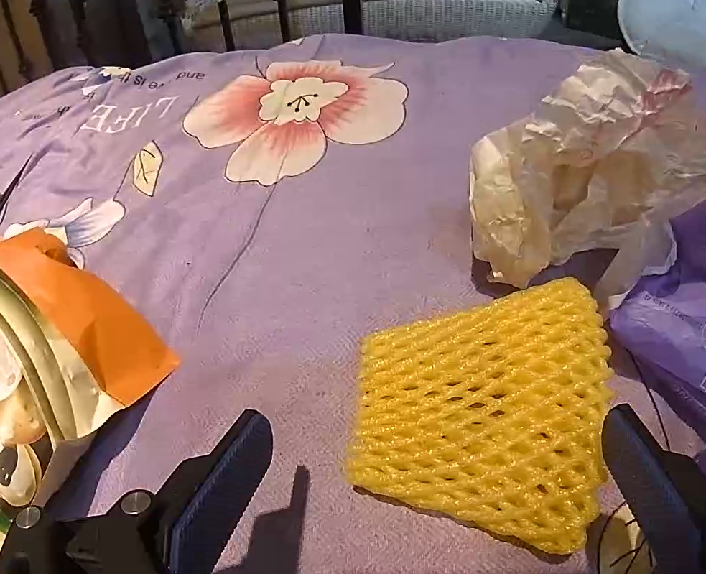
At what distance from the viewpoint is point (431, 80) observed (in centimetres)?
29.7

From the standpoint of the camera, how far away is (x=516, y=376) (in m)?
0.133

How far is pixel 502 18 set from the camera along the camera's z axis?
3.293ft

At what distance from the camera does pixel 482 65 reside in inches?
11.97

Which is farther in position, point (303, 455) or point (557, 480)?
point (303, 455)

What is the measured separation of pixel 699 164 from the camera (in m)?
0.124

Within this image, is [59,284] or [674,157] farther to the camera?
[59,284]

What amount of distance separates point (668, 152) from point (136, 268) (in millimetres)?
260

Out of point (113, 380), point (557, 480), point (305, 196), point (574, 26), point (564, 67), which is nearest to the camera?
point (557, 480)

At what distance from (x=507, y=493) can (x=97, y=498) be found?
156mm

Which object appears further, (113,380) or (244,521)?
(113,380)

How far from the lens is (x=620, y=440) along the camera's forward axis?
0.090 m

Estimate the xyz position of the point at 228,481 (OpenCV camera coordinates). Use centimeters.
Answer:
(-3.0, 4.3, 9.0)

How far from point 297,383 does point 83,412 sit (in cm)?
9.2

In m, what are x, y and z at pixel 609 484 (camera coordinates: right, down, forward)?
(0.087, 0.071, 0.124)

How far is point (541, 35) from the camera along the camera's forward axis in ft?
3.373

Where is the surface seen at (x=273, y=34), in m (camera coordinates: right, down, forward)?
(-0.258, -0.719, 1.111)

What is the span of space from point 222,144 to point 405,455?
23.9cm

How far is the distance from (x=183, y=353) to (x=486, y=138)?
0.552 ft

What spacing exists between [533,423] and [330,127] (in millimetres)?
225

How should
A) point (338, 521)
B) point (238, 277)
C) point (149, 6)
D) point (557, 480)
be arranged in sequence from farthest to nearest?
point (149, 6), point (238, 277), point (338, 521), point (557, 480)

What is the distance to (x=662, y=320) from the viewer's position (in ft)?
0.428

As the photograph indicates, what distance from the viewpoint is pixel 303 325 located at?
0.189 m
